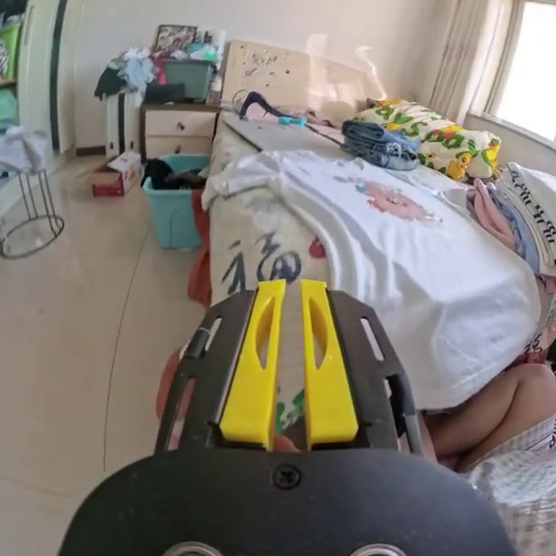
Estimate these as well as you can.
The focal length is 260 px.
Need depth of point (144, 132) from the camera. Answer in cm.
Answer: 149.1
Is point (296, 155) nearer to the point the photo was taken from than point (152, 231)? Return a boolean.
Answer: True
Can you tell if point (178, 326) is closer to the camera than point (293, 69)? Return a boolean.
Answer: True
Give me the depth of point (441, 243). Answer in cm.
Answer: 39.2
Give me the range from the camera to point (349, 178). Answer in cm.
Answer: 59.3
